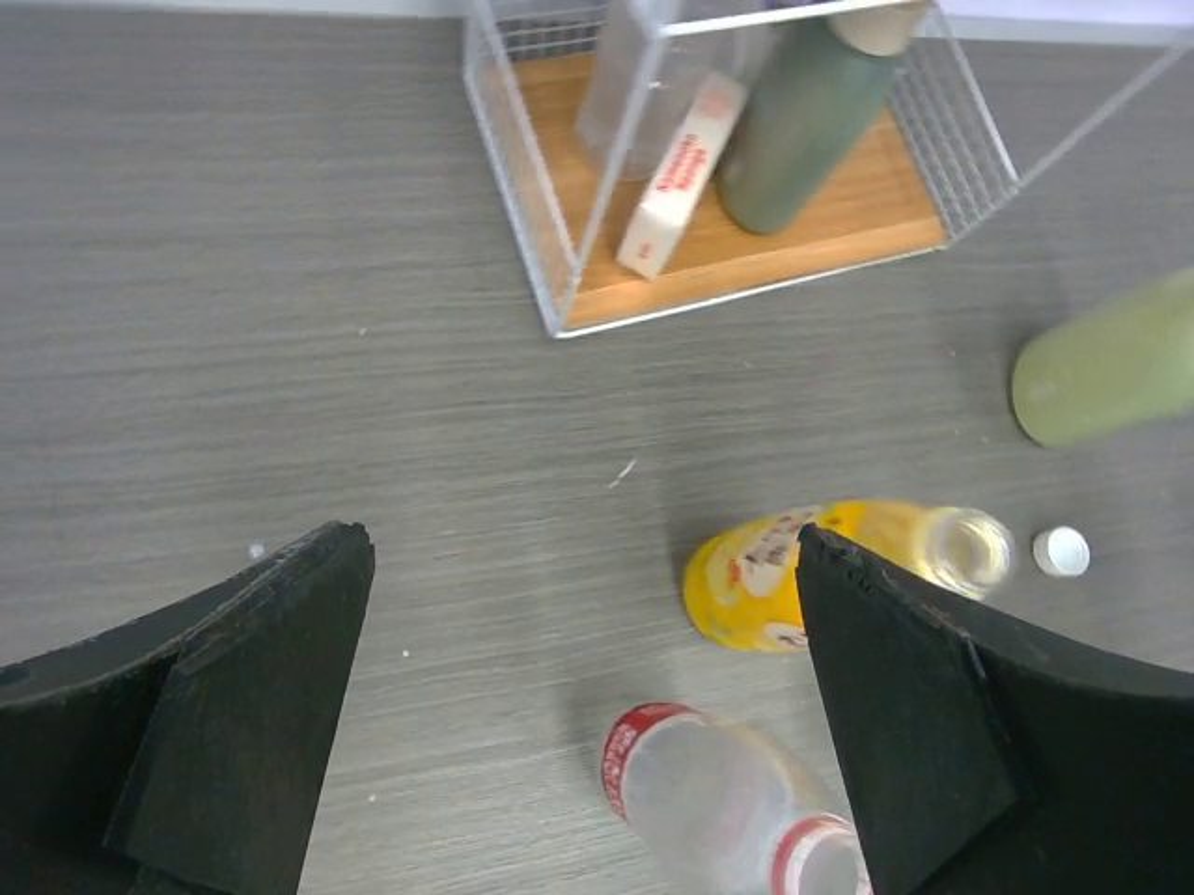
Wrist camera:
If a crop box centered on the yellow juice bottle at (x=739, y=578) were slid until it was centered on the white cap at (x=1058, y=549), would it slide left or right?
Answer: right
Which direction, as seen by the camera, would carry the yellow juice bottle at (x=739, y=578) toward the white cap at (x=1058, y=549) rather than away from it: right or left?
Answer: right
